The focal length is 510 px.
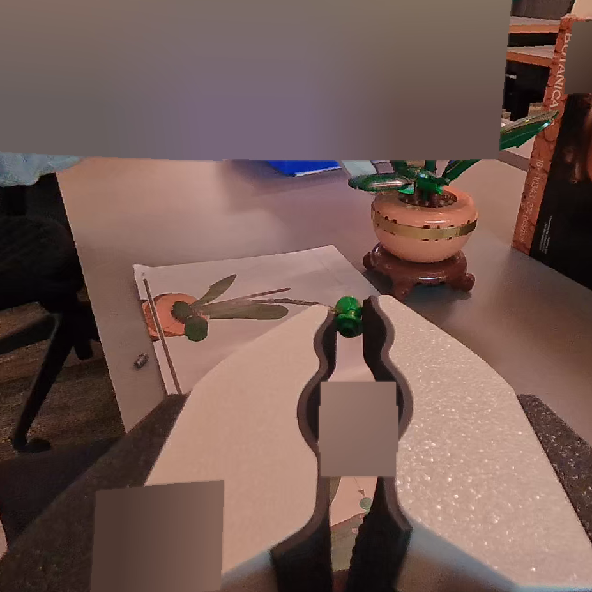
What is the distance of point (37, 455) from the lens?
44.2 centimetres

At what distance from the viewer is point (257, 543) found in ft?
0.217

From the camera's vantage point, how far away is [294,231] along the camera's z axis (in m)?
0.522

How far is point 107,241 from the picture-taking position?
0.509 metres

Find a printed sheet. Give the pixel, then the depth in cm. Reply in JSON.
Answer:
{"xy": [251, 287], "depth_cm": 42.7}

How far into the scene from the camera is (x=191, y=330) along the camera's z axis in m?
0.374

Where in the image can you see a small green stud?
(348, 324)

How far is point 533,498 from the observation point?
6.8 cm

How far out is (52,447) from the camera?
1224mm
